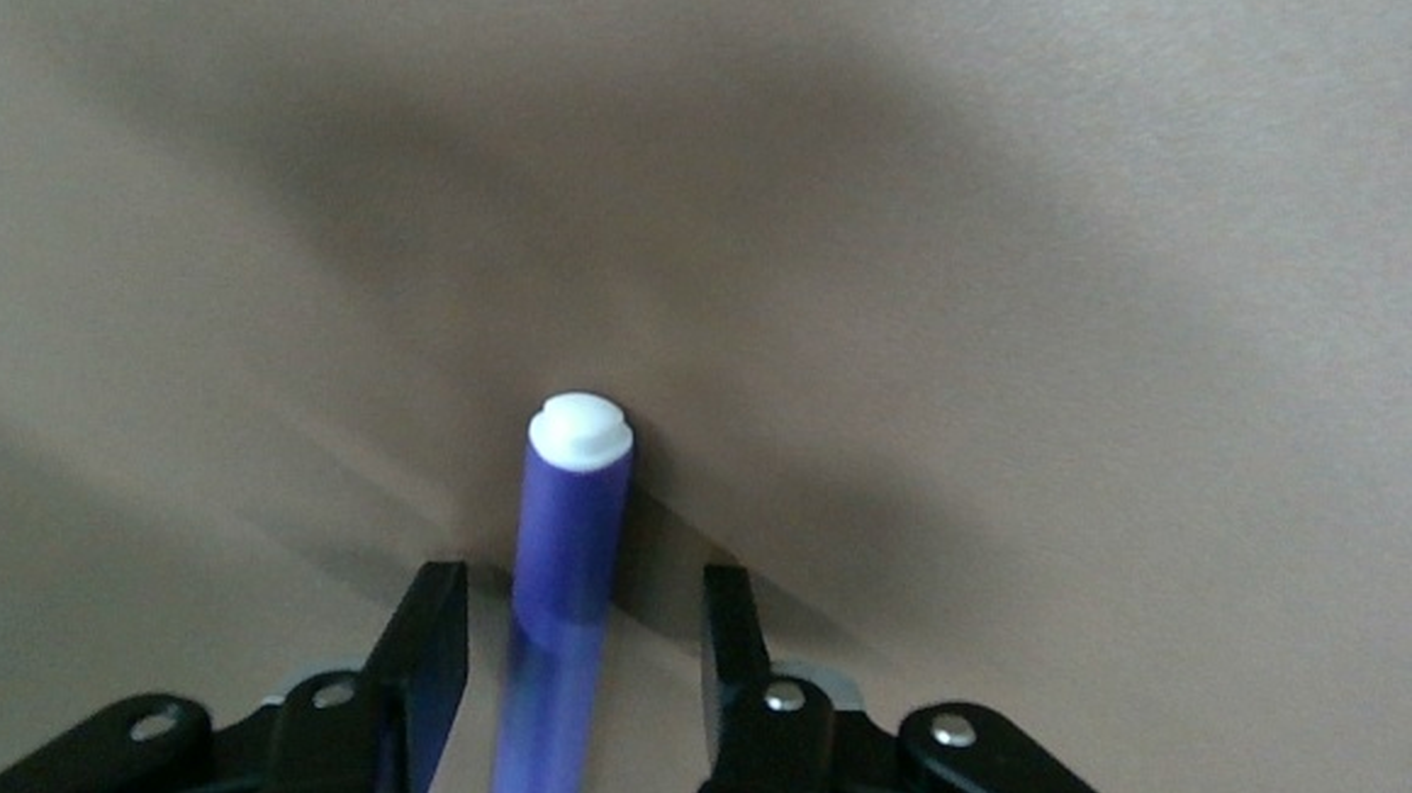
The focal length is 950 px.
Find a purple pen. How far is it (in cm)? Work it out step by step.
Location: (578, 521)
Opposite edges: (509, 610), (603, 623)
Size in pixels = sqrt((603 - 509)^2 + (623 - 610)^2) = 95 px
Actual size: about 1.5 cm
Depth = focal length * actual size / size in pixels = 950 * 1.5 / 95 = 15.0 cm
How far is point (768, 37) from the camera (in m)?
0.12
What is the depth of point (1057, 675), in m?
0.16
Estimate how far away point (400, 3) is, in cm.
12.5
